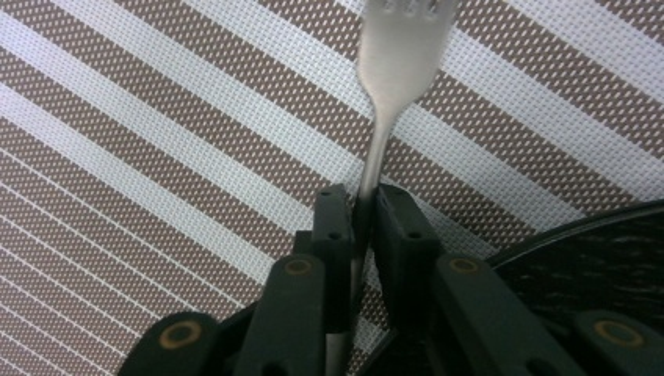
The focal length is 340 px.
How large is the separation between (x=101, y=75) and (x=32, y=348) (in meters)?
0.121

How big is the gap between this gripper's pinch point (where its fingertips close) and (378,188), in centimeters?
2.1

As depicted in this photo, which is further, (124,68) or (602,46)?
(124,68)

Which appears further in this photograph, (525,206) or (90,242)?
(90,242)

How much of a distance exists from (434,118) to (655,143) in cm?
6.1

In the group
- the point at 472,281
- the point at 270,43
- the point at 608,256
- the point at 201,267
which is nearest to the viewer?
the point at 472,281

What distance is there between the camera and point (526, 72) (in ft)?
0.313

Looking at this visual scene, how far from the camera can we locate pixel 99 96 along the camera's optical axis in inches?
4.53

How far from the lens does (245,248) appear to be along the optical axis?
119 millimetres

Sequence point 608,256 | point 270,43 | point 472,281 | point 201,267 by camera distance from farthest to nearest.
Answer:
point 201,267 > point 270,43 > point 608,256 > point 472,281

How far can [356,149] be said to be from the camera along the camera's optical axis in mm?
106

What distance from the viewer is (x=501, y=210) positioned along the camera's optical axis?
0.339ft

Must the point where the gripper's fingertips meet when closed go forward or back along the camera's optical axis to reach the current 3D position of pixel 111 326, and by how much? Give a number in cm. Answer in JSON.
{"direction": "forward", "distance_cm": 2.2}

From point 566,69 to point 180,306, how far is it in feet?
0.490

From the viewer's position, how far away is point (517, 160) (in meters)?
0.100

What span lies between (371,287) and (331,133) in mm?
51

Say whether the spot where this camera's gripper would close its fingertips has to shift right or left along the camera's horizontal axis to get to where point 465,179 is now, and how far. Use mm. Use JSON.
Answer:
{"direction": "right", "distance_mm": 31}

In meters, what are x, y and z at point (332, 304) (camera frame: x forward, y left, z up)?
(0.072, 0.000, -0.025)

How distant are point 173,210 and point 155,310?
1.68 inches

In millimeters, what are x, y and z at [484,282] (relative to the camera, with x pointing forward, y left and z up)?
(60, -27, -17)

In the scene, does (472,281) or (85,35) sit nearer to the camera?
(472,281)

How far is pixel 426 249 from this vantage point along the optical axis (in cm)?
7.0

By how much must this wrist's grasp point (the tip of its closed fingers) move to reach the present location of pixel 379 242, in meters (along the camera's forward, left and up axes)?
(-0.027, -0.003, -0.006)

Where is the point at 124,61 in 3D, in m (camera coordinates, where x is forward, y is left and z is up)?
(0.111, 0.068, 0.042)

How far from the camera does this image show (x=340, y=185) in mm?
104

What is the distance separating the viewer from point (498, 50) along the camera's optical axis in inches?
3.75

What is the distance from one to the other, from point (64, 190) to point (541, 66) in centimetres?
16.4
